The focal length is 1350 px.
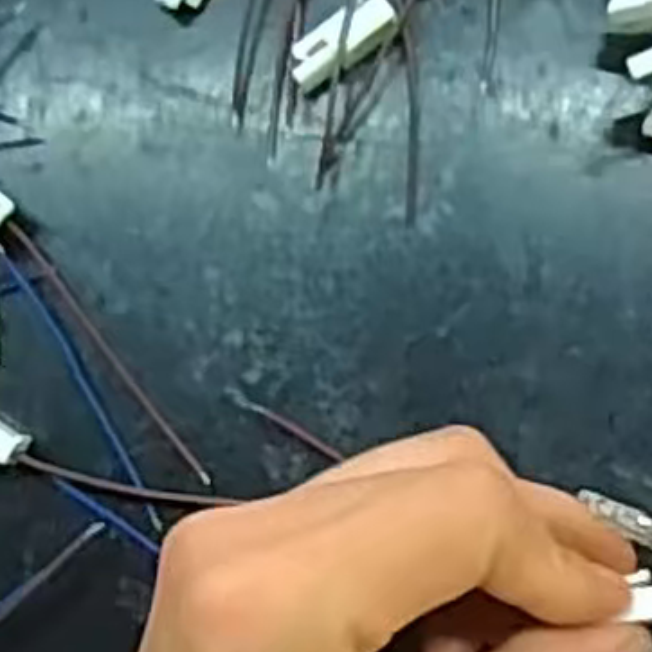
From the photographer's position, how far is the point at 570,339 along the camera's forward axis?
0.934 ft

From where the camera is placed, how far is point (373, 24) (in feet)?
0.942

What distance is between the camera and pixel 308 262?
0.968ft

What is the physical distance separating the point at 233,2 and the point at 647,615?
159 mm

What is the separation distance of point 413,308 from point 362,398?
0.022 meters

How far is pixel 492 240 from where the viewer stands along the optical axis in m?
0.290

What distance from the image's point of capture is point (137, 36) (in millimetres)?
304

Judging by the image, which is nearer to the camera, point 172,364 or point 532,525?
point 532,525

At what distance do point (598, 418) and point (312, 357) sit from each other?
0.063 meters

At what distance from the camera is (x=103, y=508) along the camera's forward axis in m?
0.288

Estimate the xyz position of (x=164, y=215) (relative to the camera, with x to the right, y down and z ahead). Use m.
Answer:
(-0.035, -0.024, 0.299)

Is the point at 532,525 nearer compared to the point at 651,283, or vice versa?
the point at 532,525

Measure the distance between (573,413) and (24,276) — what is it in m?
0.123

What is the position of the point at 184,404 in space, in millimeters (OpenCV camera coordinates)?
(-31, 17, 292)

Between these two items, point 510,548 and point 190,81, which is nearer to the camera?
point 510,548

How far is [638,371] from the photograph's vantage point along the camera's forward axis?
0.927 ft

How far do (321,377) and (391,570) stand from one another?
0.087 meters

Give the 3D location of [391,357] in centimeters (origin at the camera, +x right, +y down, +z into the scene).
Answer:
(1.4, 0.7, 29.0)

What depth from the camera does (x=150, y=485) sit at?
0.292 meters

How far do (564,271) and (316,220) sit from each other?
0.055m

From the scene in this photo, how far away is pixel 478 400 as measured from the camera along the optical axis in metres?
0.286
